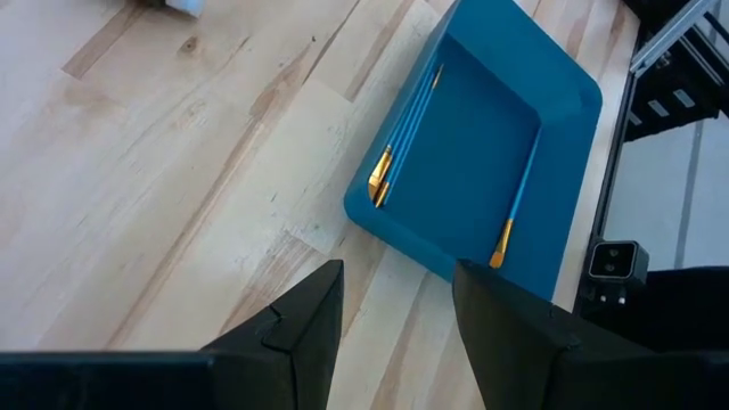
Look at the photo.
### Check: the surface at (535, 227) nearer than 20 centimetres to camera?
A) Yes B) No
B

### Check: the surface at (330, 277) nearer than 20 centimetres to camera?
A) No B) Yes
B

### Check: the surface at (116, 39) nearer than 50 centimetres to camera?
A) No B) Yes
B

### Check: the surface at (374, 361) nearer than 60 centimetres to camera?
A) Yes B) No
A

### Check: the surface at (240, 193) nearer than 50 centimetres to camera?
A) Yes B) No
A

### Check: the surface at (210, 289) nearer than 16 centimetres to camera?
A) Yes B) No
B

